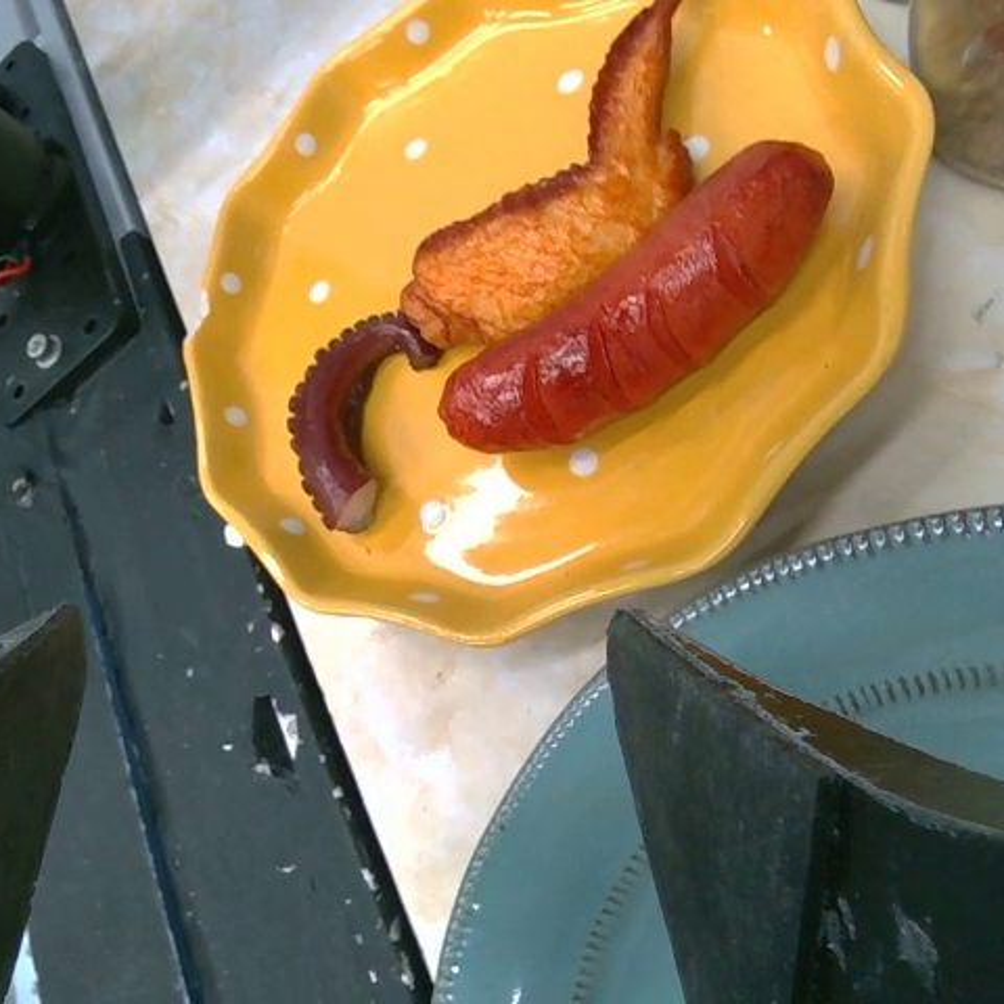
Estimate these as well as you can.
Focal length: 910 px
Horizontally in the image, the yellow dotted plate near <438, 116> is, relative to the sausage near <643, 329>, to the left.
Toward the sausage, the yellow dotted plate near <438, 116> must move in the image in this vertical direction: down.
